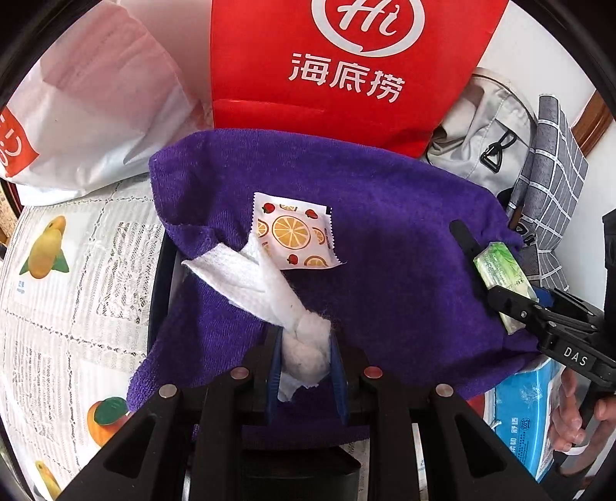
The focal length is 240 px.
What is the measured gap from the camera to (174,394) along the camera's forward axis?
0.200 ft

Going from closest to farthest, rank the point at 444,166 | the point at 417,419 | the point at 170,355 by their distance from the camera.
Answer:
the point at 417,419
the point at 170,355
the point at 444,166

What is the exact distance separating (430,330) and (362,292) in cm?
6.6

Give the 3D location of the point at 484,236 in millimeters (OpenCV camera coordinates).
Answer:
(203, -36, 209)

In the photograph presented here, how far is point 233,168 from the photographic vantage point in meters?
0.17

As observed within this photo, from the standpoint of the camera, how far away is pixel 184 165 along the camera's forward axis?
0.14 metres

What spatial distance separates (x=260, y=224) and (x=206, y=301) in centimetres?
6.1

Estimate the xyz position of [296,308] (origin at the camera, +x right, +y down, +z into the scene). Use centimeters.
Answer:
(-0.4, 2.1, 11.8)

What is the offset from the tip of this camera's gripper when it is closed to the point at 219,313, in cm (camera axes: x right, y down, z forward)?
(-5.0, -0.8, 0.1)

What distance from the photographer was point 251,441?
0.09 meters

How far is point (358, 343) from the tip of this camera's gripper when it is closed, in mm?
40

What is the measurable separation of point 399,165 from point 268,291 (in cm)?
17.0

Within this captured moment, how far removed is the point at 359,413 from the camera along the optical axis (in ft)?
0.20

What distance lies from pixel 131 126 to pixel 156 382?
0.574 feet

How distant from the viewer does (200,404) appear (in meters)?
0.06

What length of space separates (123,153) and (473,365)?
13.36 inches

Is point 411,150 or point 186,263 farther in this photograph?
point 411,150

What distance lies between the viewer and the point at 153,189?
0.12 meters

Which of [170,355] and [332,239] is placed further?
[332,239]

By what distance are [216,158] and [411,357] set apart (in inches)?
8.13

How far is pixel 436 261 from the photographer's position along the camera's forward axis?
0.19 metres

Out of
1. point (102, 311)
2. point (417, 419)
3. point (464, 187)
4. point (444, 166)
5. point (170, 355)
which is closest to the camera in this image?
point (417, 419)

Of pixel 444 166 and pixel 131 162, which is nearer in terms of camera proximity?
pixel 131 162

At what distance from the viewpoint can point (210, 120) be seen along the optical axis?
0.19m

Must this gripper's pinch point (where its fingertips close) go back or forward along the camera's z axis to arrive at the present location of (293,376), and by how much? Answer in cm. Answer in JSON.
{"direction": "back", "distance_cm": 2.3}

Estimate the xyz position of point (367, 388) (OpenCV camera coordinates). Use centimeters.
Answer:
(2.1, 4.0, 6.9)

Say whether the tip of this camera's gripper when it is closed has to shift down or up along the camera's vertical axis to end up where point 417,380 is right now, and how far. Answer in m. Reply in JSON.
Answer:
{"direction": "down", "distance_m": 0.045}
